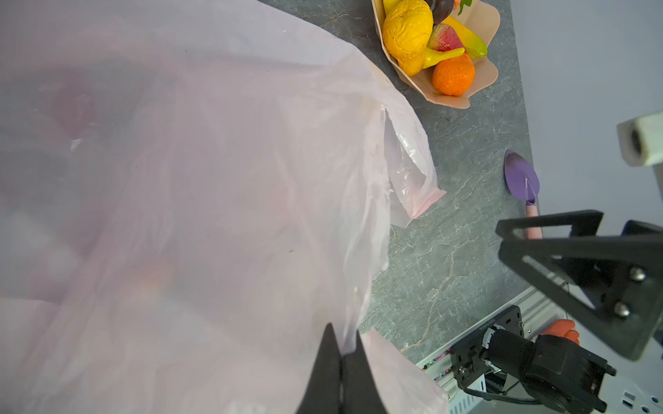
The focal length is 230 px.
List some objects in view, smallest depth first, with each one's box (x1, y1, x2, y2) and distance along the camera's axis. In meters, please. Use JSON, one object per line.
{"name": "yellow lemon", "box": [382, 0, 433, 60], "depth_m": 0.291}
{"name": "yellow lemon", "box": [398, 50, 427, 77], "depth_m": 0.322}
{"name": "orange fruit", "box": [432, 53, 475, 96], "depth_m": 0.328}
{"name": "yellow banana", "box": [443, 16, 488, 58], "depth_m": 0.357}
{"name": "beige fruit basket", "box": [372, 0, 500, 109], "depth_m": 0.393}

